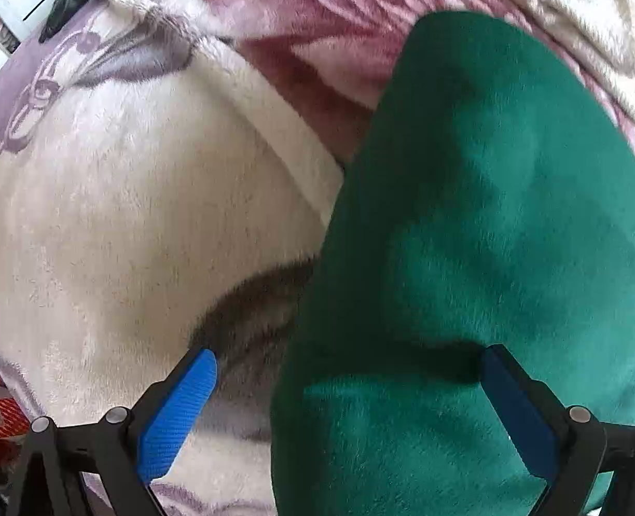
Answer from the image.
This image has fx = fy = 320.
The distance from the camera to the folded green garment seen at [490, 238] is 4.3 inches.
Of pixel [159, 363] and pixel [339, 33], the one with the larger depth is pixel [339, 33].
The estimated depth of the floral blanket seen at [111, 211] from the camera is 8.1 inches.
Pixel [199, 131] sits 8.4 inches from the camera.
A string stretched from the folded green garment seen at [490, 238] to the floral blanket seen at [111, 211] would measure 9.6 inches.
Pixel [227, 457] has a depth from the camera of 7.3 inches.
